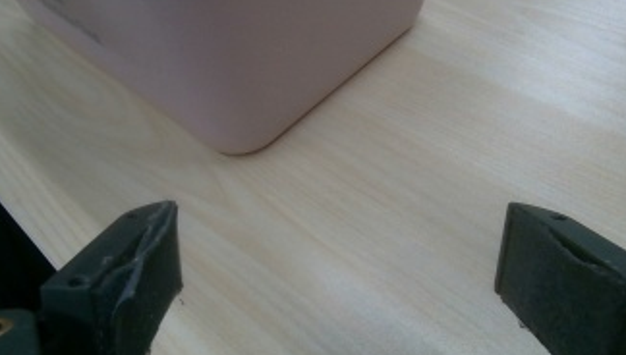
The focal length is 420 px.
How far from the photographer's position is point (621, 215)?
0.516 ft

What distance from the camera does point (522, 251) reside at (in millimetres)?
89

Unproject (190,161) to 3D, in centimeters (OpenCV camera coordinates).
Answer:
(-5.5, -0.7, 18.7)

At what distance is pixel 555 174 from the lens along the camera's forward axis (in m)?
0.170

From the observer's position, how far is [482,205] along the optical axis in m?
0.164

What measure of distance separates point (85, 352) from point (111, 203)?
0.127 m

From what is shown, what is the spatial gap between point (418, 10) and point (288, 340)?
0.182m

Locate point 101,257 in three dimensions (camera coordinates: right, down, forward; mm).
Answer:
(-35, 13, 68)

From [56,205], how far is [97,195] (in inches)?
0.70

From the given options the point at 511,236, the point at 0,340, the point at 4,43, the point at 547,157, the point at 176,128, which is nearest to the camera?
the point at 0,340

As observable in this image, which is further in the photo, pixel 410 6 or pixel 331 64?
pixel 410 6

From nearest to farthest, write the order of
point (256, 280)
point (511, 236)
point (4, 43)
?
point (511, 236), point (256, 280), point (4, 43)

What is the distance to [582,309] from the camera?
0.241 ft

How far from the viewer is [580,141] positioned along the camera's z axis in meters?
0.180

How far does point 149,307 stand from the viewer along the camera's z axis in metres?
0.076

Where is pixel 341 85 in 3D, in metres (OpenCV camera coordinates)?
(0.014, -0.045, 0.211)

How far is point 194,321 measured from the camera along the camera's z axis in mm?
142

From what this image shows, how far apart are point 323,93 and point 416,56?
58 mm

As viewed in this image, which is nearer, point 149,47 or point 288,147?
point 149,47

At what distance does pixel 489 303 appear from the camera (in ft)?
0.459

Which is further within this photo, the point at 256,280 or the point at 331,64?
the point at 331,64

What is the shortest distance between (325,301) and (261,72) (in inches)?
3.46

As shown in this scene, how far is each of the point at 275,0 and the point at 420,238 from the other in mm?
99
